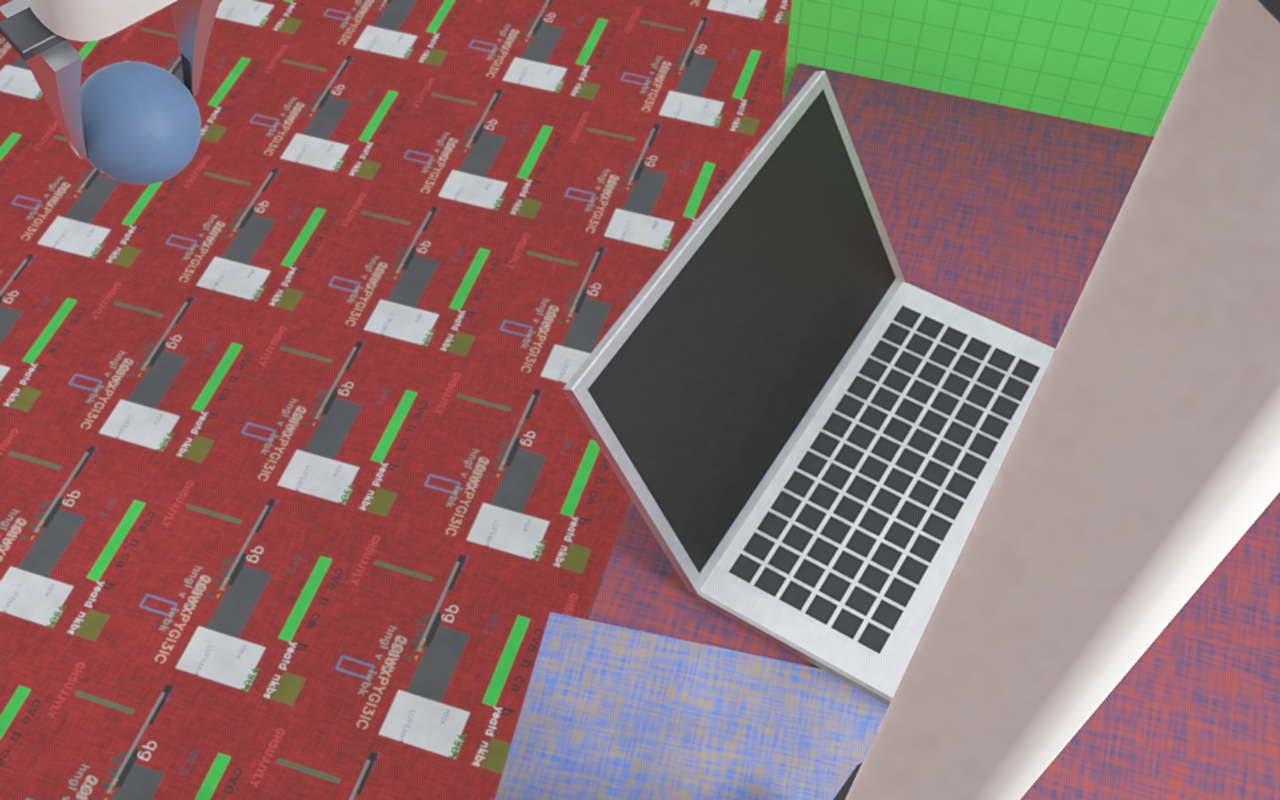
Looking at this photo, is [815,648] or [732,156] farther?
[732,156]

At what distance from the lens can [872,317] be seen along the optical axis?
988 millimetres

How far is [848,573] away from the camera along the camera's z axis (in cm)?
87.5

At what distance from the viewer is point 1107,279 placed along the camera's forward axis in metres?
0.271

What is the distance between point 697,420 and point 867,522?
145mm

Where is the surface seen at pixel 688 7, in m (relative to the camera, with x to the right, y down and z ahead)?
(0.089, -0.718, 2.420)

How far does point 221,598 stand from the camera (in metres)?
1.764

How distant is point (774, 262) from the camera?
0.887 metres

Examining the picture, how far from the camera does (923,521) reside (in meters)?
0.897

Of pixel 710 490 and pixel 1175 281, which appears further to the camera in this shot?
pixel 710 490

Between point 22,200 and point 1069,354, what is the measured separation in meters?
2.208

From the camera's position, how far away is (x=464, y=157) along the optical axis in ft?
7.266

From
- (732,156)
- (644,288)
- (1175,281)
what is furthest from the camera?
(732,156)

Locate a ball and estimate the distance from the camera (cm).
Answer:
[138,122], 59.4 cm

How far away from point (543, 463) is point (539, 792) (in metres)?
1.079

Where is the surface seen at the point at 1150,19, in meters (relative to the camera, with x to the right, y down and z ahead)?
(0.397, -0.296, 1.030)

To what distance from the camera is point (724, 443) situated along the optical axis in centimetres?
87.1

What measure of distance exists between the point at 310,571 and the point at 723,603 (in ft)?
3.445
